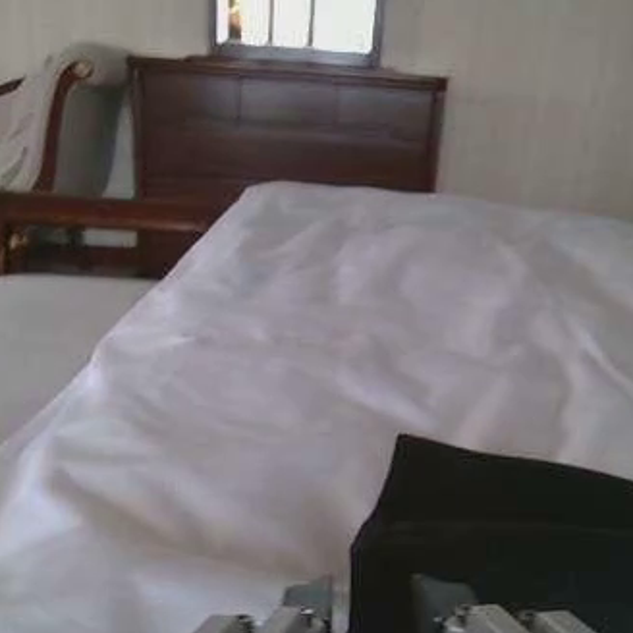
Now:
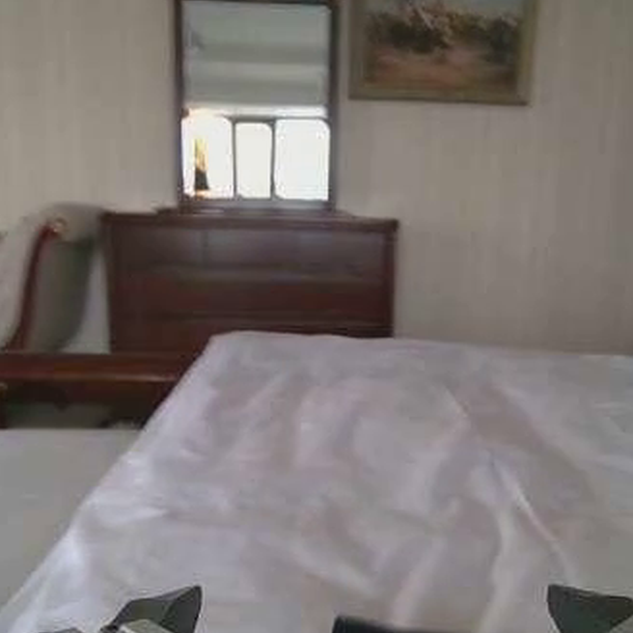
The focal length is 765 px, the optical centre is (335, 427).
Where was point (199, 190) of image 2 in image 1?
[233, 38]
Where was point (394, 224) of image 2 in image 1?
[442, 83]
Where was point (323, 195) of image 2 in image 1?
[366, 50]
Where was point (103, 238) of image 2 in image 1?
[130, 85]
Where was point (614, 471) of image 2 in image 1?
out of view
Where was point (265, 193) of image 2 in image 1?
[303, 45]
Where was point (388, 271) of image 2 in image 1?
[433, 134]
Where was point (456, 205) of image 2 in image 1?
[510, 66]
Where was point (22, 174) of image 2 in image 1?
[44, 11]
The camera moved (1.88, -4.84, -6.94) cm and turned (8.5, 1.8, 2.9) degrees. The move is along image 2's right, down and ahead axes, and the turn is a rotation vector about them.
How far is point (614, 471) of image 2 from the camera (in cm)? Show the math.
Match in image 1: out of view, so can't triangulate
Estimated depth ≈ 82.5 cm
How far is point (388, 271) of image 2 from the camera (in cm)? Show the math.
Match in image 1: (433, 134)
Lens distortion: small
With the camera's turn undone = (433, 134) rotated by (-8.5, -1.8, -2.9) degrees = (393, 255)
Disparity in y = 255 - 271 = -16 px
Pixels from centre = 255 - 427 = -172 px
Depth = (focal length × move down - pixels from centre × move ahead) / disparity = (765 × (-4.84) - (-172) × (-6.94)) / (-16) = (-3702.6 - 1193.68) / (-16) = -4896.28 / (-16) = 306.0 cm
